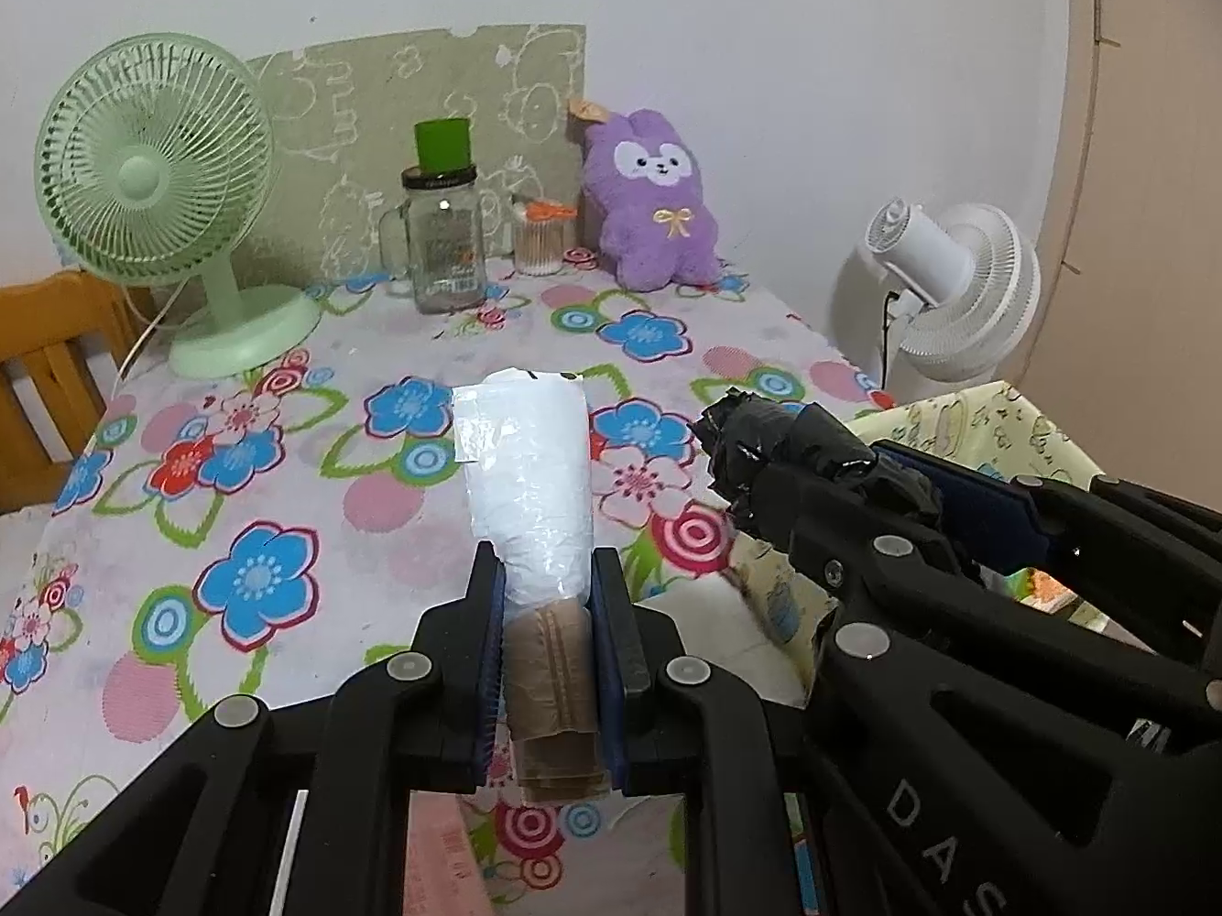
Tell me if the white bag roll seen at <522, 430> is wider than 6 centimetres. Write 1 for yes and 0 for no.
0

Is the purple plush toy seen at <660, 231> or is the green desk fan seen at <156, 144> the farther one from the camera?
The purple plush toy.

Determine the distance from the green desk fan seen at <156, 144> to the purple plush toy seen at <660, 231>. Round it. Spell it out.
Forty-eight centimetres.

In this picture, how far from the camera is the white bag roll seen at <522, 430>? Round it. Spell it out.
Twelve centimetres.

